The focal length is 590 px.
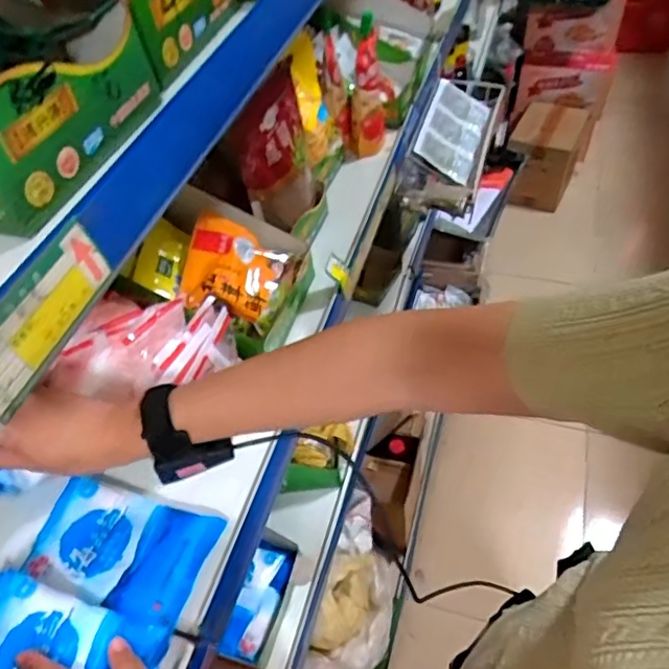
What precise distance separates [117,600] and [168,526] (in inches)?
2.95

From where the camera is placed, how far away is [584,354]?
322mm

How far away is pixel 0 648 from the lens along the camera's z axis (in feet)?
1.59

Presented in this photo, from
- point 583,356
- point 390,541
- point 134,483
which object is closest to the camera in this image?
point 583,356

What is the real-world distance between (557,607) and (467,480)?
1.12 metres

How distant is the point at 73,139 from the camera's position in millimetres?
306

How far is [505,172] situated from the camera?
2.00 metres

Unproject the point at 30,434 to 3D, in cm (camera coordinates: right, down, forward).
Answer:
(-23.3, 7.7, 45.4)

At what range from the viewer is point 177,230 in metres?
0.72

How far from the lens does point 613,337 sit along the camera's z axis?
313 millimetres

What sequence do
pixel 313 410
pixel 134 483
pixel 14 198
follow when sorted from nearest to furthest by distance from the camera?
1. pixel 14 198
2. pixel 313 410
3. pixel 134 483

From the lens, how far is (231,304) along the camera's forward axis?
0.69 metres

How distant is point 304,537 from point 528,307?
643 millimetres

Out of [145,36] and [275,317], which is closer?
[145,36]

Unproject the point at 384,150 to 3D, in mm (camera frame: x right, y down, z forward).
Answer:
(82, -306, 980)

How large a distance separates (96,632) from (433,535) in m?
1.21

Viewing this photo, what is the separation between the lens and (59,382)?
1.968 ft

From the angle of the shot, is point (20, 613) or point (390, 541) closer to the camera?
point (20, 613)

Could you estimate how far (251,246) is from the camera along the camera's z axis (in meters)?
0.72

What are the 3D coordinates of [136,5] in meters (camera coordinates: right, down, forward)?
(-0.112, -0.186, 0.334)

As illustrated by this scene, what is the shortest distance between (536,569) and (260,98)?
1474mm

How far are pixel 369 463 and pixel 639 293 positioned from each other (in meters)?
0.98

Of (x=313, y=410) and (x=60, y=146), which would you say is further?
(x=313, y=410)
